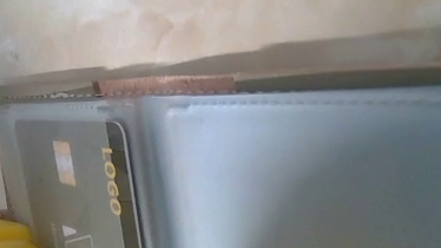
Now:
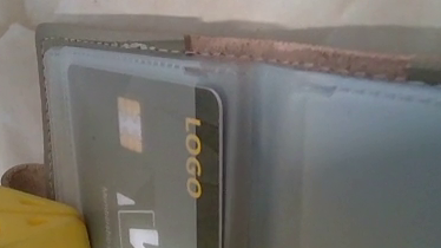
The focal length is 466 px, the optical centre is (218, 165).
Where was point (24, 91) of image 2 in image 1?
out of view
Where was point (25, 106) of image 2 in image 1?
out of view
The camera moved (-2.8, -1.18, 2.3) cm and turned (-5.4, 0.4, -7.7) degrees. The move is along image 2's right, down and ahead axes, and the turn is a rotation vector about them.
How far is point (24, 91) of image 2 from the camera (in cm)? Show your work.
In image 1: out of view, so can't triangulate
Depth by eye ≈ 14.4 cm
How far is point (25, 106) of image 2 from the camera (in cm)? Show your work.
In image 1: out of view, so can't triangulate
Depth by eye ≈ 14.6 cm
